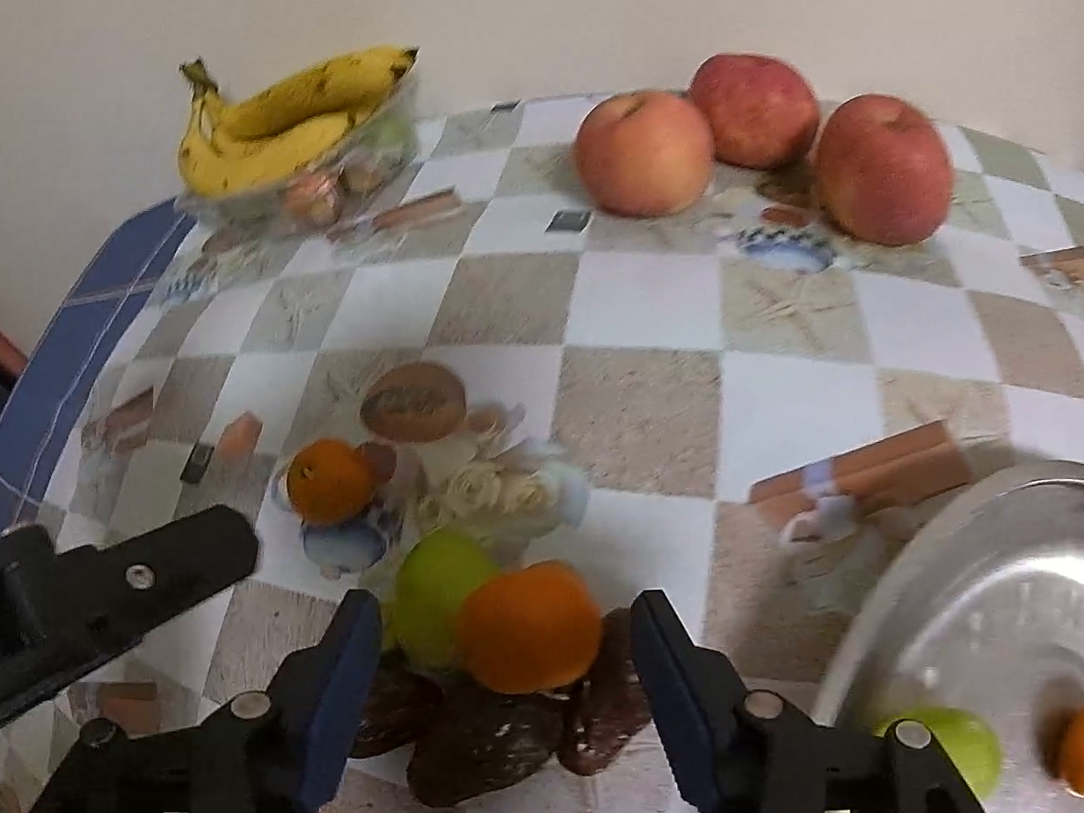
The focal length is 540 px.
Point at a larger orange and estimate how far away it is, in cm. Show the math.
Pixel: (529, 638)
Opposite edges: (457, 651), (599, 611)
Size in pixels = sqrt((599 - 457)^2 + (651 - 611)^2) = 148 px
Real size ≈ 3.9 cm
Distance = focal length * real size / size in pixels = 540 * 3.9 / 148 = 14.2 cm
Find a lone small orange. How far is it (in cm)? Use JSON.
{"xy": [328, 482], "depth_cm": 20.7}
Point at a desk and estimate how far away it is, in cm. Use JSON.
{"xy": [643, 405], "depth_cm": 20.8}
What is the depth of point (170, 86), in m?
0.371
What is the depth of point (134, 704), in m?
0.215
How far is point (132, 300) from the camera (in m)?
0.411
